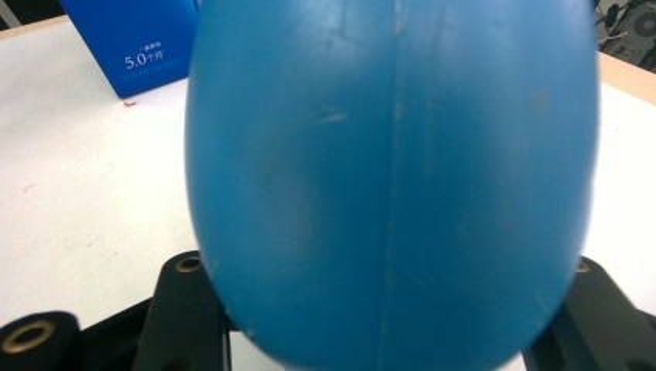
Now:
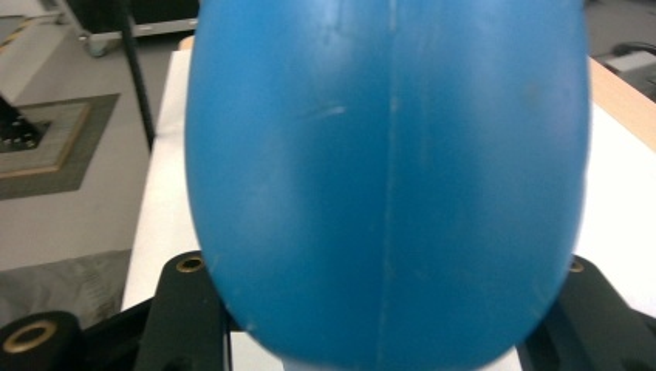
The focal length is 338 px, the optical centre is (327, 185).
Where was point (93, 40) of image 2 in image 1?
out of view
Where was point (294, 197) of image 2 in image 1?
moved
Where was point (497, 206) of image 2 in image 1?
moved
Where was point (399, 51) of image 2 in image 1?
moved
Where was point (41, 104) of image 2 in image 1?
out of view
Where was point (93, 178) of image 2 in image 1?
out of view
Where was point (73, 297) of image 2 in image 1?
out of view
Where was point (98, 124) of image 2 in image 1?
out of view
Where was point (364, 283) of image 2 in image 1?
moved
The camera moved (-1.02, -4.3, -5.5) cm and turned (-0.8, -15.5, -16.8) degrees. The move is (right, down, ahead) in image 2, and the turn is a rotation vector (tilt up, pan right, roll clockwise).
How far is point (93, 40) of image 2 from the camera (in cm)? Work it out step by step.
Match in image 1: out of view, so can't triangulate
Estimated depth ≈ 191.7 cm
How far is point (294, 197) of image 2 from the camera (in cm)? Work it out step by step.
Match in image 1: it moved, so can't triangulate
Estimated depth ≈ 5.3 cm
